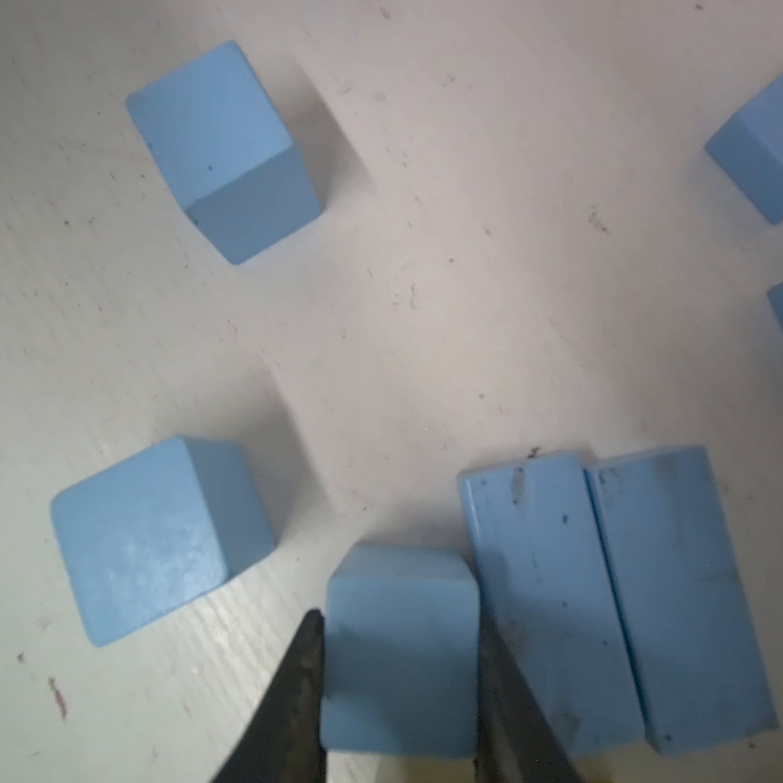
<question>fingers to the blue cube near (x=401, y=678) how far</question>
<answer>About 0.5 in from the blue cube near (x=401, y=678).</answer>
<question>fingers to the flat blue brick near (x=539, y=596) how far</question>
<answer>About 1.3 in from the flat blue brick near (x=539, y=596).</answer>
